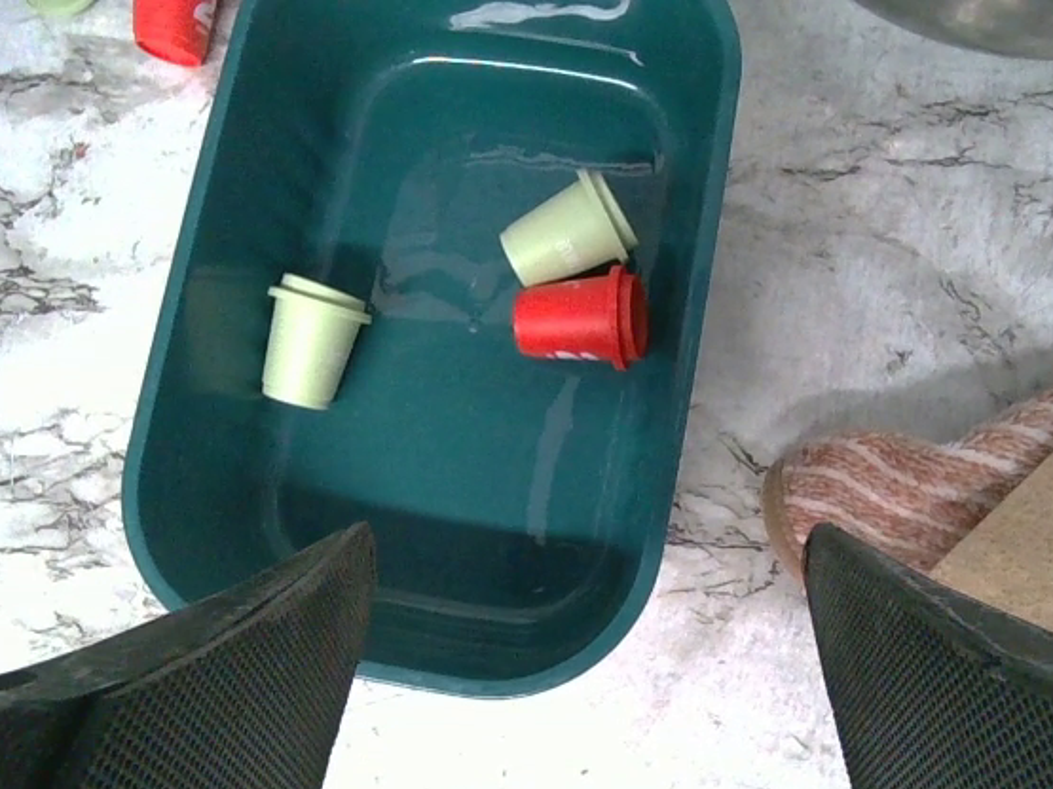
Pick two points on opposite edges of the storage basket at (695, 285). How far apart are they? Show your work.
True size: about 16.4 cm
Edge pixels: (172, 273), (695, 366)
Size in pixels = sqrt((695 - 172)^2 + (366 - 273)^2) = 531 px
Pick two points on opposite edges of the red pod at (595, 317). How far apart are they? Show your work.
True size: about 4.8 cm
Edge pixels: (513, 317), (647, 317)
Size in pixels = 647 - 513 = 134 px
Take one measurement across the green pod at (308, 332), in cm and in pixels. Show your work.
True size: about 4.4 cm
Edge pixels: (281, 401), (327, 286)
Size in pixels = sqrt((327 - 281)^2 + (401 - 286)^2) = 124 px
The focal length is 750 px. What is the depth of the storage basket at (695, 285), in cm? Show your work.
Depth = focal length * true size / size in pixels = 750 * 16.4 / 531 = 23.2 cm
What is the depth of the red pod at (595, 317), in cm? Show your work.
Depth = focal length * true size / size in pixels = 750 * 4.8 / 134 = 26.9 cm
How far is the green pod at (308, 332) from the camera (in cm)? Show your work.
Depth = focal length * true size / size in pixels = 750 * 4.4 / 124 = 26.6 cm
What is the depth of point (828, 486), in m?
0.246
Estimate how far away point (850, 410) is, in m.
0.279
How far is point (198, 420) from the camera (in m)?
0.246
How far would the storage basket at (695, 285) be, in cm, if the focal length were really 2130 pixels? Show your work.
Depth = focal length * true size / size in pixels = 2130 * 16.4 / 531 = 65.8 cm
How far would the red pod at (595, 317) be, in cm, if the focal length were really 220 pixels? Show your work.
Depth = focal length * true size / size in pixels = 220 * 4.8 / 134 = 7.9 cm
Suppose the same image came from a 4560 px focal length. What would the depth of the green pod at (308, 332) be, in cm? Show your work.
Depth = focal length * true size / size in pixels = 4560 * 4.4 / 124 = 161.8 cm
